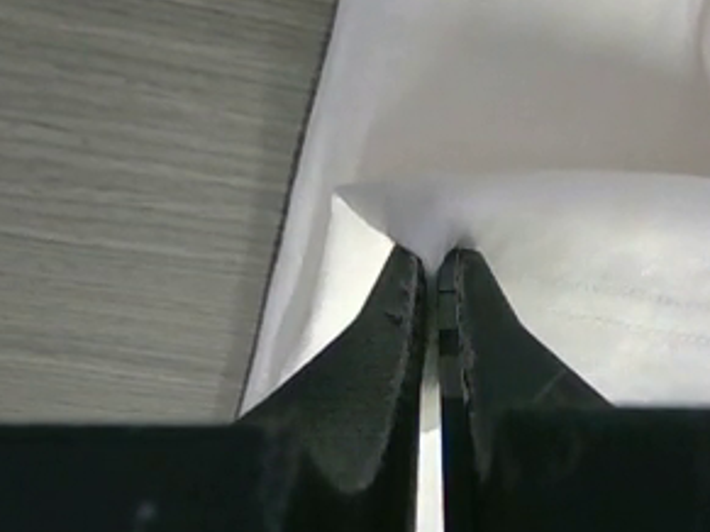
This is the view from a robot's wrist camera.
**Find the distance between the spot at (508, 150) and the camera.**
220 millimetres

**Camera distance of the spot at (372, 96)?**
211 millimetres

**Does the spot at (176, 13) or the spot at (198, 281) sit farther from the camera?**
the spot at (198, 281)

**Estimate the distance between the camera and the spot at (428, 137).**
217 millimetres

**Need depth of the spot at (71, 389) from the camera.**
251 millimetres

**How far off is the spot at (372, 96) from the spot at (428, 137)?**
16 millimetres

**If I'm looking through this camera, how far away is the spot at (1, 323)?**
238 millimetres

